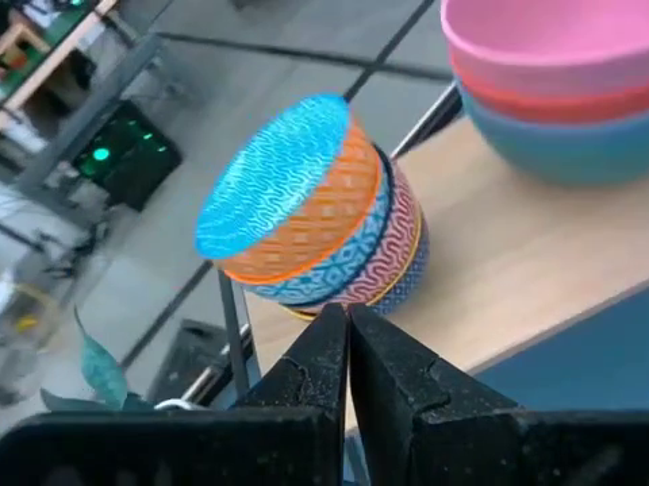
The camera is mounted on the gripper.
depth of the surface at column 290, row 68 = 2400 mm
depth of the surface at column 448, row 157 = 351 mm
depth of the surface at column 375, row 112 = 1874 mm
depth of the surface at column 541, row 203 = 294 mm
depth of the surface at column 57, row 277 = 2626 mm
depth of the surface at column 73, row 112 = 2120 mm
